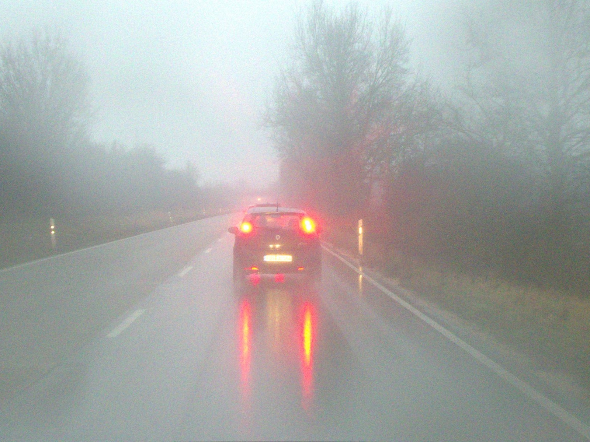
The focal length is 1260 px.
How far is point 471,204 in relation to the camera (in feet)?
116

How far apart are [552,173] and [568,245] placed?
8.62ft

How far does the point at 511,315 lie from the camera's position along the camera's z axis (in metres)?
16.1

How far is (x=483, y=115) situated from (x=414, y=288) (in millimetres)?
23978

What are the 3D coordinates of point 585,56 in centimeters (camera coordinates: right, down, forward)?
(723, -409, 3164)

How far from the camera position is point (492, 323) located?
16421 millimetres

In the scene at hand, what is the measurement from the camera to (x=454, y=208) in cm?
3666

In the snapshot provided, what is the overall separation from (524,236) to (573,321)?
13026mm

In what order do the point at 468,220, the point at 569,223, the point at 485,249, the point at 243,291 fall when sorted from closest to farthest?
1. the point at 243,291
2. the point at 569,223
3. the point at 485,249
4. the point at 468,220

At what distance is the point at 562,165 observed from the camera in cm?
3102

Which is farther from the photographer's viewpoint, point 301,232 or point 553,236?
point 553,236

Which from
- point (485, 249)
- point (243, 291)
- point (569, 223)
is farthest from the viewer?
point (485, 249)

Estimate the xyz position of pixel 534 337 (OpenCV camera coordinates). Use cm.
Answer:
(267, 129, 1411)

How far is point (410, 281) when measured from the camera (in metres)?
26.3

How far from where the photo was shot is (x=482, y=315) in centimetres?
1714

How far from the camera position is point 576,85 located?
31.1m

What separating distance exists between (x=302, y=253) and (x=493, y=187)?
1514 centimetres

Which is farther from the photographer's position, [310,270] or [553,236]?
[553,236]

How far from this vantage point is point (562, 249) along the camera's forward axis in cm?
2715

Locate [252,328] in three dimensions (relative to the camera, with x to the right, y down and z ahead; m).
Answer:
(-0.76, 1.92, 22.59)

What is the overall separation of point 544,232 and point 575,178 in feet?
7.55

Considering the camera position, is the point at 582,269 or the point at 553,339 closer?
the point at 553,339

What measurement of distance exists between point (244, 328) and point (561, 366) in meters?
10.9
